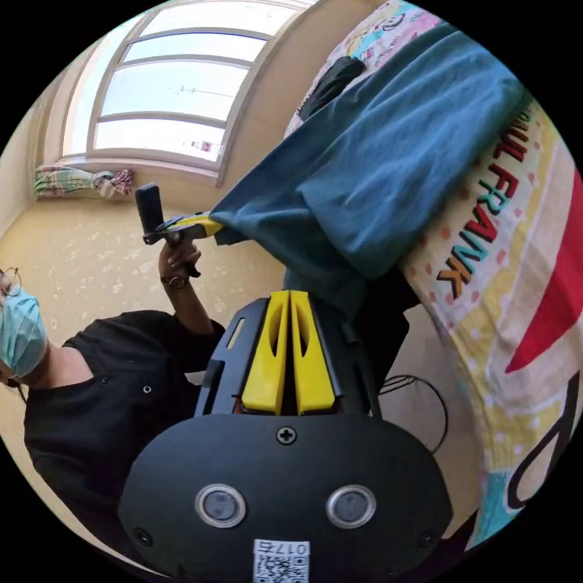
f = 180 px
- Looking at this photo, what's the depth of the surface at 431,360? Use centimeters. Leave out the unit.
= 57.9
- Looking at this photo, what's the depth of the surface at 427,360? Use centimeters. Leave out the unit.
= 59.2
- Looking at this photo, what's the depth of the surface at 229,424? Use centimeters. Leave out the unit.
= 4.4
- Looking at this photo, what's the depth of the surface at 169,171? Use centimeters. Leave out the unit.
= 89.8
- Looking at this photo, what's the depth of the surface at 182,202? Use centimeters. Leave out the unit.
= 110.1
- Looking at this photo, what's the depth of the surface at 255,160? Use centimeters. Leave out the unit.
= 100.6
